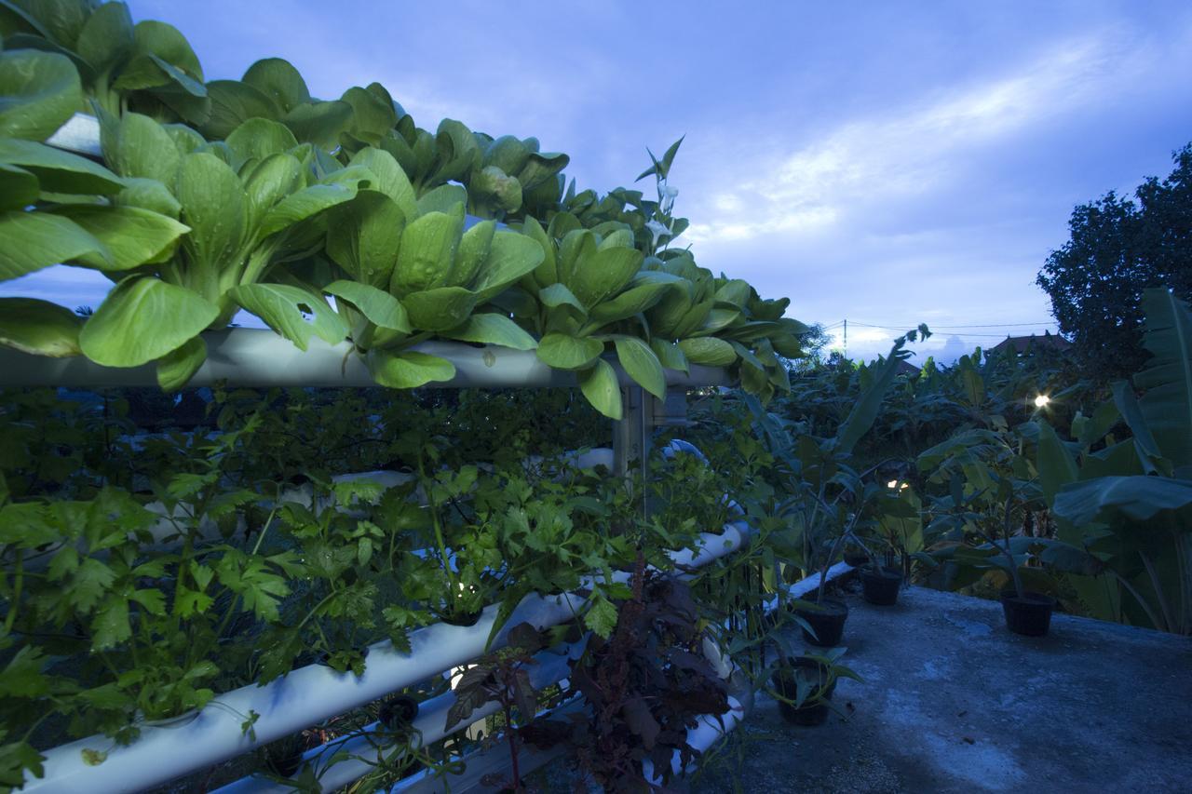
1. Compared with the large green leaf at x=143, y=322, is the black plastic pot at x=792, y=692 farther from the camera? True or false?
True
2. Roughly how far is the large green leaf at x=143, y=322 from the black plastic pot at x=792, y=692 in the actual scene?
229 cm
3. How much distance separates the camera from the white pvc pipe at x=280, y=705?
95 cm
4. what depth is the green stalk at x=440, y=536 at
118 cm
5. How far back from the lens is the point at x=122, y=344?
76 cm
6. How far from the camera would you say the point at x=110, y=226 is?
77 cm
